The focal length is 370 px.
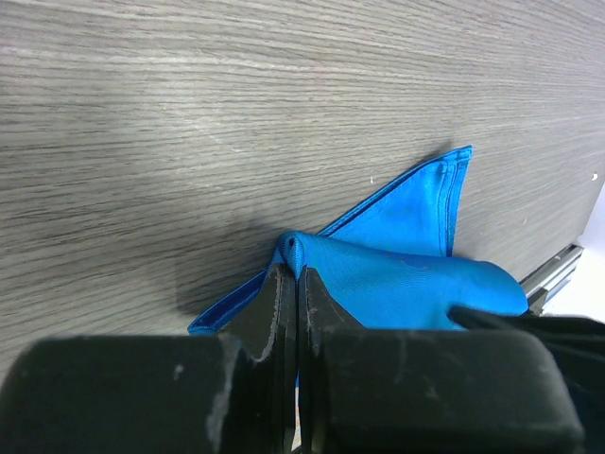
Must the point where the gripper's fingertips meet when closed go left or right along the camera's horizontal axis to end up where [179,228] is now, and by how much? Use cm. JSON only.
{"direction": "left", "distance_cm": 3.9}

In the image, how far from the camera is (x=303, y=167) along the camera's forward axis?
0.512ft

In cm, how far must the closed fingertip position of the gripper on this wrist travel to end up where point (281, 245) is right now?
1.6

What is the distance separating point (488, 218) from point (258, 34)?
26.5cm

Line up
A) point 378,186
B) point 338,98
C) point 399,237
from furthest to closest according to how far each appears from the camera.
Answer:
1. point 399,237
2. point 378,186
3. point 338,98

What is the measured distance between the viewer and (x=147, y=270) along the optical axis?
12.6 centimetres

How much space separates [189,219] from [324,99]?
0.072 meters

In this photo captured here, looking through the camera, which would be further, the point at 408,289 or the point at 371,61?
the point at 408,289

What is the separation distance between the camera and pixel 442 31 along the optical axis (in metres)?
0.185

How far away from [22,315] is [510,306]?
0.275m

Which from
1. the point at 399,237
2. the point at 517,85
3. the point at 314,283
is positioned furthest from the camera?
the point at 517,85

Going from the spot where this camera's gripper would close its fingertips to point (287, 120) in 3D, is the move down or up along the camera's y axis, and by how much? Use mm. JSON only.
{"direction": "up", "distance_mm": 60}

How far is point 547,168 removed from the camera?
0.379 meters

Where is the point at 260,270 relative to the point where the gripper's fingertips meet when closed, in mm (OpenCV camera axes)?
(-15, -1, 11)

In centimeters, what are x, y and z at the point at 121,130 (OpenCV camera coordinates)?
(-5.2, -2.8, 10.5)

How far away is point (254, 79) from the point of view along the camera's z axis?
127mm

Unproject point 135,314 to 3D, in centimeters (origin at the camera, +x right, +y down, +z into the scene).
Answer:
(-5.8, 3.0, 12.8)

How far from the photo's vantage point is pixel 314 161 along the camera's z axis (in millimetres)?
158

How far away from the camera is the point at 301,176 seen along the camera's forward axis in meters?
0.156

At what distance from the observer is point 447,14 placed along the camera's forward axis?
0.600 feet

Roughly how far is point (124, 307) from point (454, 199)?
208mm

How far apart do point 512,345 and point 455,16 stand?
0.666ft

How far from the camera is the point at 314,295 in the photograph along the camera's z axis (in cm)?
10.5

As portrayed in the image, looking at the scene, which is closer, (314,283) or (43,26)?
(43,26)

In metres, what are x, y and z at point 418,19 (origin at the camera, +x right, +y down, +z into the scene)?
(0.053, -0.097, 0.169)

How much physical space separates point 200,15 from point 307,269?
8.8 centimetres

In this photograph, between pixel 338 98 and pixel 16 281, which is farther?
pixel 338 98
